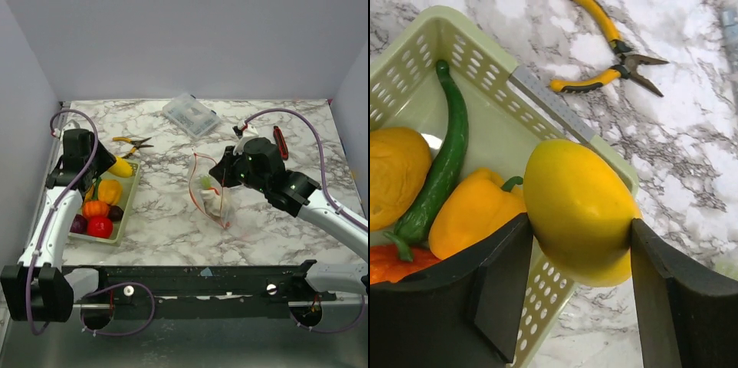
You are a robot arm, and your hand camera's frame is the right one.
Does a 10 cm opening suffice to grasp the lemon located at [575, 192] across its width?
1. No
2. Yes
2
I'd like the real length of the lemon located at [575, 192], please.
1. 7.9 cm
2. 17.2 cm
1
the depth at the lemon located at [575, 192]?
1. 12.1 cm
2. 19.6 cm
1
